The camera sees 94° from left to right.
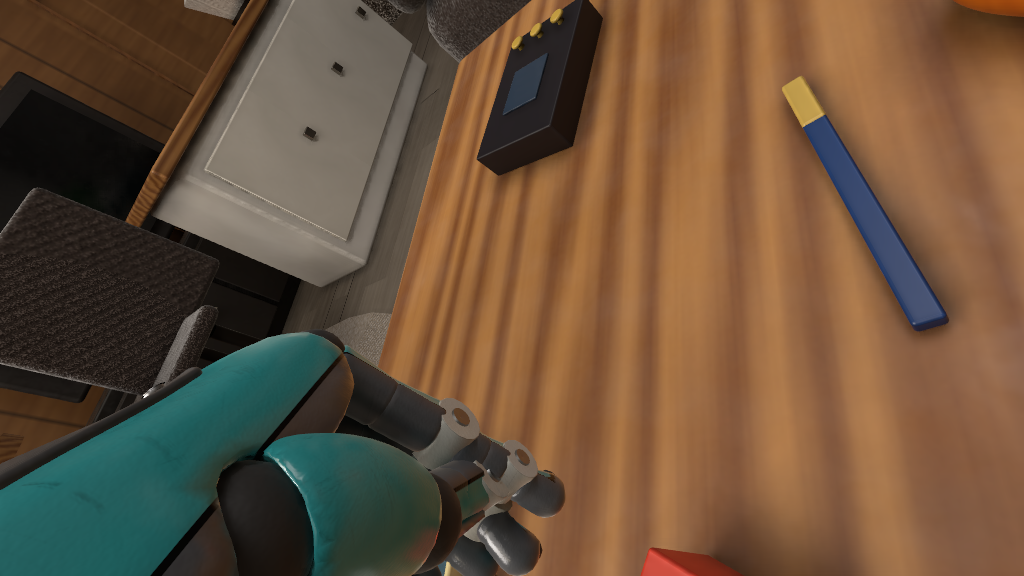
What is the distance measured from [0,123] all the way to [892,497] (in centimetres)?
294.8

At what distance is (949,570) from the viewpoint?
0.18 m

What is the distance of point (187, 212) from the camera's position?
5.831ft

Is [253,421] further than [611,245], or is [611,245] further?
[611,245]

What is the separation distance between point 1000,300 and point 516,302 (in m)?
0.30

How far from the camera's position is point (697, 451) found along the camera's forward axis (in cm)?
26.2

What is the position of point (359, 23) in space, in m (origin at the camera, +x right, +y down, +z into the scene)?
(-0.699, -1.212, 2.202)

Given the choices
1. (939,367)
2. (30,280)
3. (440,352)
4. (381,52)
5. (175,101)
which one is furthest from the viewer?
(175,101)

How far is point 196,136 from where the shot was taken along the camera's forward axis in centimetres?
162.3

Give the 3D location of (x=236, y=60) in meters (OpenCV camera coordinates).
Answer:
(-1.023, -0.844, 1.784)

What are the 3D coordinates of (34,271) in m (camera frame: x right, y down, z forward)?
(-1.298, -0.045, 1.307)

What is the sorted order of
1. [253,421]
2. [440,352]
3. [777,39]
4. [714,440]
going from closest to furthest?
1. [253,421]
2. [714,440]
3. [777,39]
4. [440,352]

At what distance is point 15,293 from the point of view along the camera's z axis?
4.171 ft

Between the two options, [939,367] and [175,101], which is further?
[175,101]

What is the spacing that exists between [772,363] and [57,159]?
2783mm

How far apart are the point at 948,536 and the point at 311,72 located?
89.10 inches

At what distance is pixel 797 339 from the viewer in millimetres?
249

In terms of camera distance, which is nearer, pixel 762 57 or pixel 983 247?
pixel 983 247

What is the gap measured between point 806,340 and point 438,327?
1.127ft

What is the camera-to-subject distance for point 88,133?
6.979 ft

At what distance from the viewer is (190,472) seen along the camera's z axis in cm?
4.7

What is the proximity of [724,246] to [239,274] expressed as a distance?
246.0 cm

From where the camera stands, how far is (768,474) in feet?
0.77
